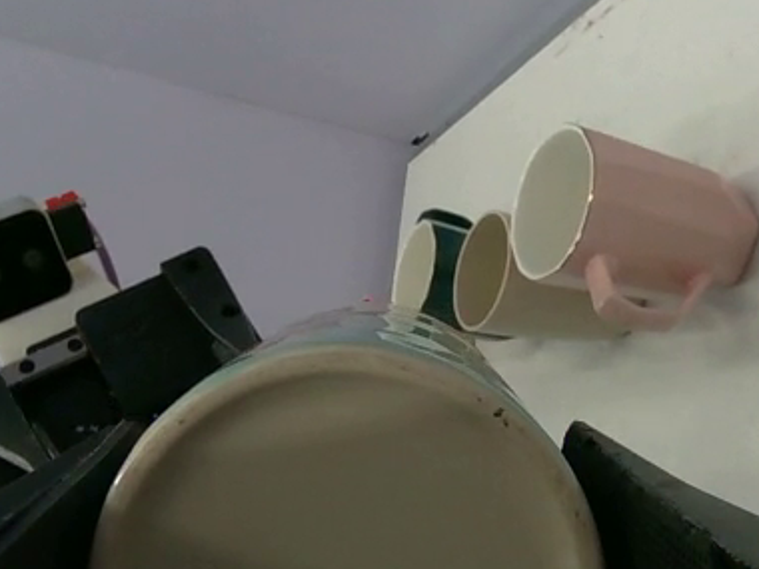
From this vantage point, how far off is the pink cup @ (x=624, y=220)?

about 381 mm

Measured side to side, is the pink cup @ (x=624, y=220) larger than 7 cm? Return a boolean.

true

